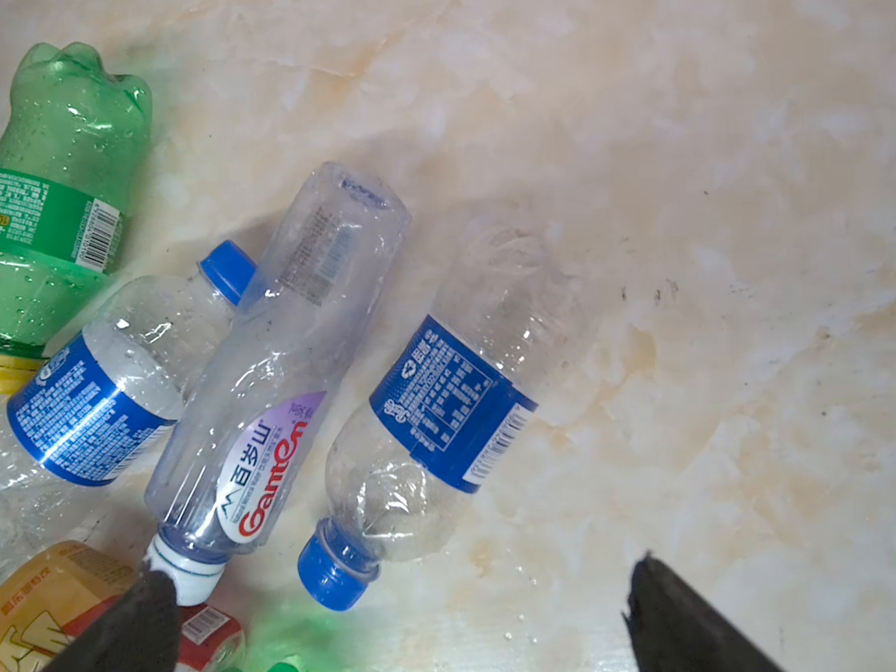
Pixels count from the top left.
Distance from the fingertips to the white-labelled bottle at 236,451: 121 mm.
The Euclidean distance from the gripper fingertips to the blue-capped bottle at 420,445 is 92 mm.
Distance from the claw tips to the green bottle at 41,239 is estimated at 223 mm.
